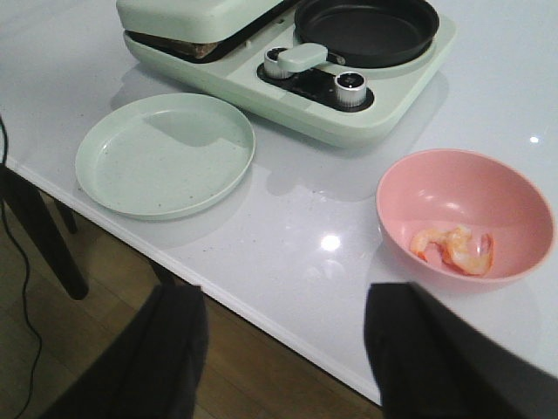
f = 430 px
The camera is 33cm above the work surface.
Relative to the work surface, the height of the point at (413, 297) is 24cm.
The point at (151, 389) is 25cm above the work surface.
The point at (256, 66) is 6cm above the work surface.
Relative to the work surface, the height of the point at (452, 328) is 25cm.
